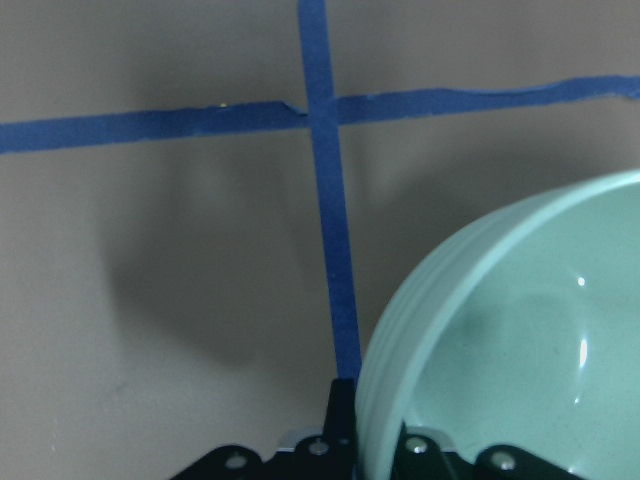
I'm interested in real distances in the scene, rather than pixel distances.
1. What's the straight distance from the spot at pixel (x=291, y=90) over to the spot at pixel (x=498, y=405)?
13.8 cm.
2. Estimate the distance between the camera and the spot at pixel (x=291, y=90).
16.4 cm.
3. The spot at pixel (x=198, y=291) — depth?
16.8 cm.
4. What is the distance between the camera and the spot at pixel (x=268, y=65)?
16.1 cm.
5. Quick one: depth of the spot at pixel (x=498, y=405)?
17.2 cm.
